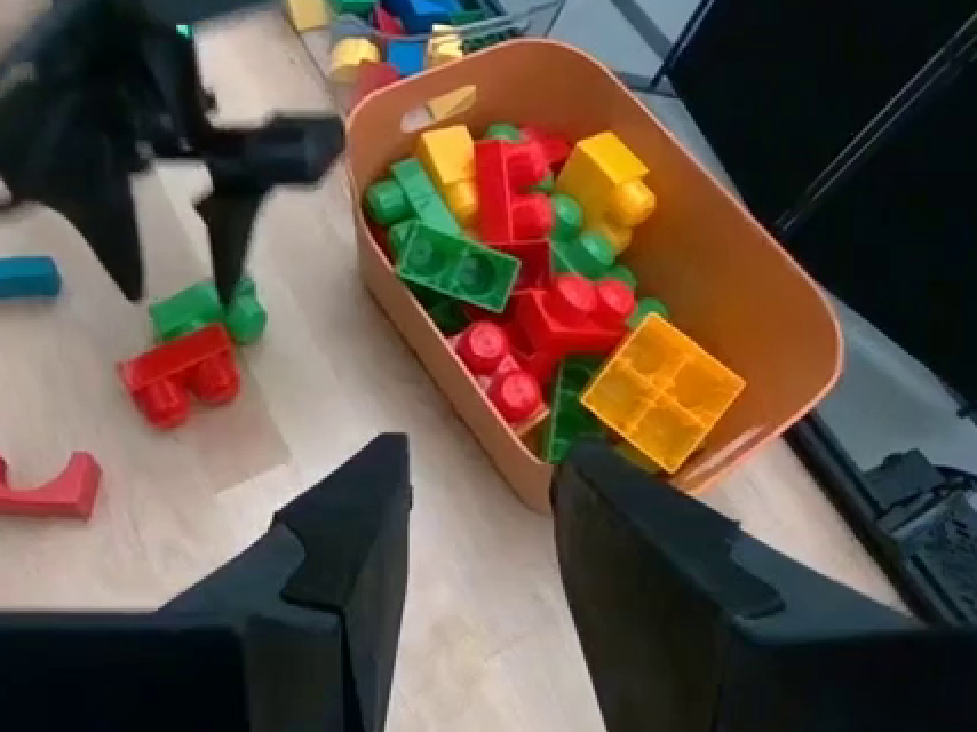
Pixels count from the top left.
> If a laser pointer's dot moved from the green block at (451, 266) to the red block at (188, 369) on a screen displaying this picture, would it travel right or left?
Left.
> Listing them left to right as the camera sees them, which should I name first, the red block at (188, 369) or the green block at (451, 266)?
The red block.
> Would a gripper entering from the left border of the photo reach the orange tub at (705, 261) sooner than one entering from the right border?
No.
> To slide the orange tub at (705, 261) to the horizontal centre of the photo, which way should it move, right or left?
Left.
